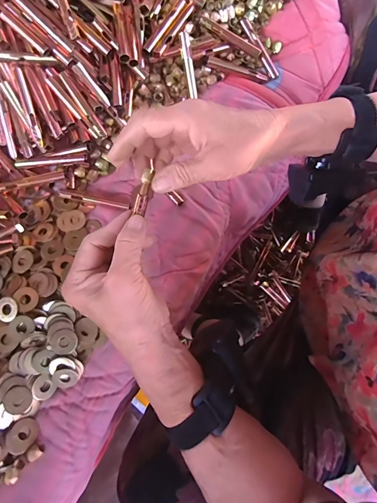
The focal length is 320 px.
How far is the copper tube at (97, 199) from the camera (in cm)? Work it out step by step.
Edge pixels: (59, 191), (128, 209)
Real size: about 8.4 cm
Size in pixels = sqrt((128 - 59)^2 + (209 - 191)^2) = 71 px
Depth = focal length * real size / size in pixels = 320 * 8.4 / 71 = 37.9 cm
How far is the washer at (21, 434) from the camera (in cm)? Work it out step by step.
Edge pixels: (35, 420), (7, 451)
Real size: about 4.0 cm
Size in pixels = sqrt((35 - 7)^2 + (451 - 420)^2) = 42 px
Depth = focal length * real size / size in pixels = 320 * 4.0 / 42 = 30.5 cm
